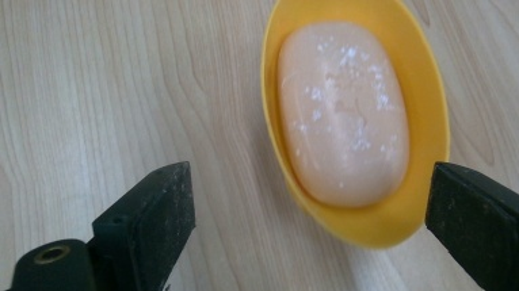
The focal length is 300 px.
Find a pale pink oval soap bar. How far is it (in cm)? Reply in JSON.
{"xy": [343, 118], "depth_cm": 12.7}
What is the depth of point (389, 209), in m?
0.130
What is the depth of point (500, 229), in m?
0.067
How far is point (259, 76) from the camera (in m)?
0.182
